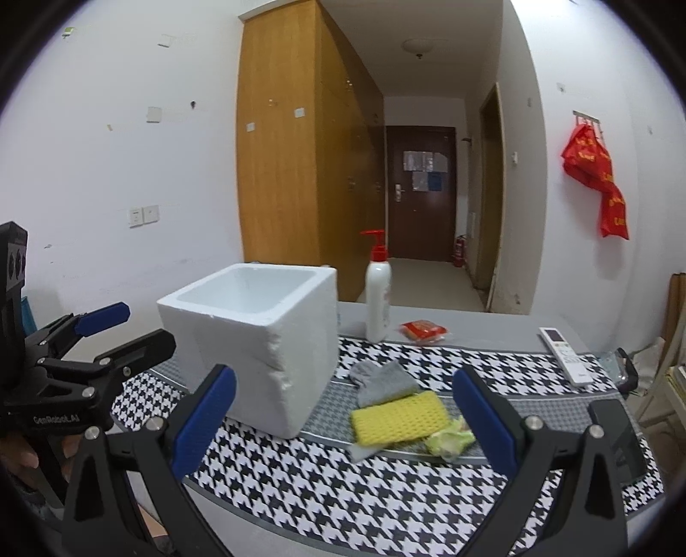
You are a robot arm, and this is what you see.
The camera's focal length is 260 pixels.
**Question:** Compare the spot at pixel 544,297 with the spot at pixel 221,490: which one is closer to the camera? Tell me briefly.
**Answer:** The nearer one is the spot at pixel 221,490.

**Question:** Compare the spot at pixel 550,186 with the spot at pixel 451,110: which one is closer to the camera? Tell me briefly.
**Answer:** The nearer one is the spot at pixel 550,186.

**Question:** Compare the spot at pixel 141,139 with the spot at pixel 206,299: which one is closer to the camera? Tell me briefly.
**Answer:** The nearer one is the spot at pixel 206,299.

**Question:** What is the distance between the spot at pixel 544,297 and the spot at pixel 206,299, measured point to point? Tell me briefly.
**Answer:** Looks like 150.6 centimeters.

